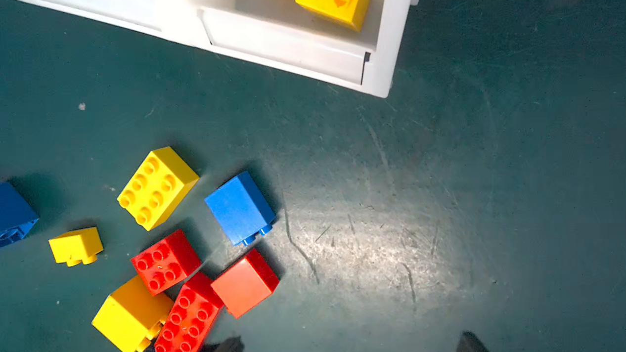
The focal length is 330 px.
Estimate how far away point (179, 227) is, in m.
0.259
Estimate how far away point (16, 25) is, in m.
0.248
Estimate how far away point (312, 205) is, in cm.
23.7
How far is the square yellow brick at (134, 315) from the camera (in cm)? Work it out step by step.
Real size ≈ 4.4 cm
Opposite edges: (110, 295), (157, 334)
Apparent size = √((157 − 110)² + (334 − 295)²) = 61 px
Depth = focal length × real size / apparent size = 330 × 4.4 / 61 = 23.8 cm
